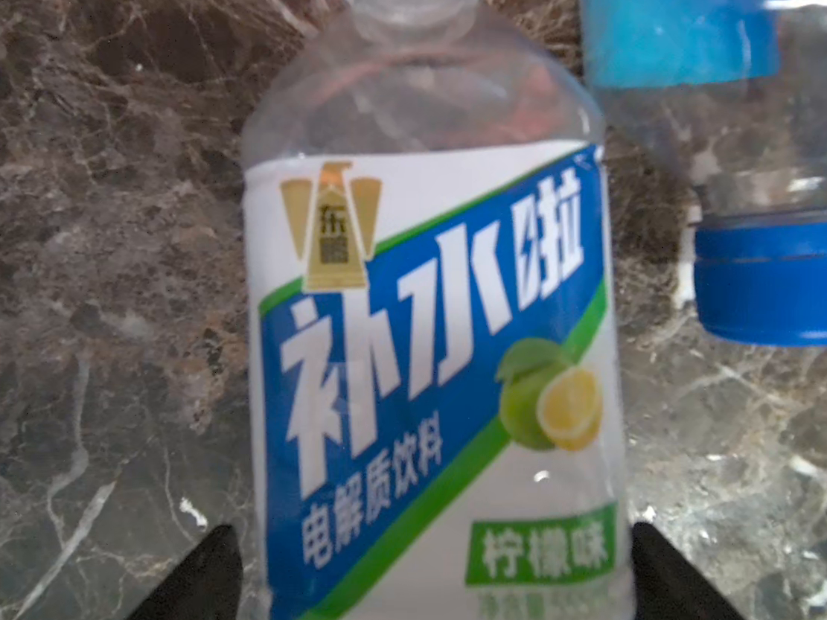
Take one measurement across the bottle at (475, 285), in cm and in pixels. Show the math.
Actual size: about 5.4 cm
Edge pixels: (250, 297), (610, 279)
Apparent size = sqrt((610 - 250)^2 + (297 - 279)^2) = 360 px
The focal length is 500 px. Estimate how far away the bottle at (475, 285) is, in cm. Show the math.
Depth = focal length * actual size / apparent size = 500 * 5.4 / 360 = 7.5 cm
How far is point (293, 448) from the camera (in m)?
0.07
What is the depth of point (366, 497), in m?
0.07
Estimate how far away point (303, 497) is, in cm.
7.0
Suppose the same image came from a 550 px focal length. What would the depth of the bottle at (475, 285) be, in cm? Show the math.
Depth = focal length * actual size / apparent size = 550 * 5.4 / 360 = 8.2 cm
